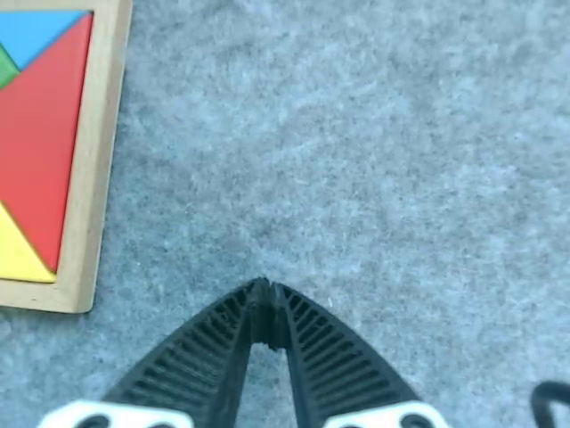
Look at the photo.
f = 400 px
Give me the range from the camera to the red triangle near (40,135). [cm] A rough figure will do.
14cm
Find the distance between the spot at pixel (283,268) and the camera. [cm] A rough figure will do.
14cm
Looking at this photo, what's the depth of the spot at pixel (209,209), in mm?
143mm
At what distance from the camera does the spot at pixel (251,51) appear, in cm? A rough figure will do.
15cm
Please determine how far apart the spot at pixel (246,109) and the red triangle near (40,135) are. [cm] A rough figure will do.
7cm
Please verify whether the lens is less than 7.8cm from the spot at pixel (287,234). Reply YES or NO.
NO
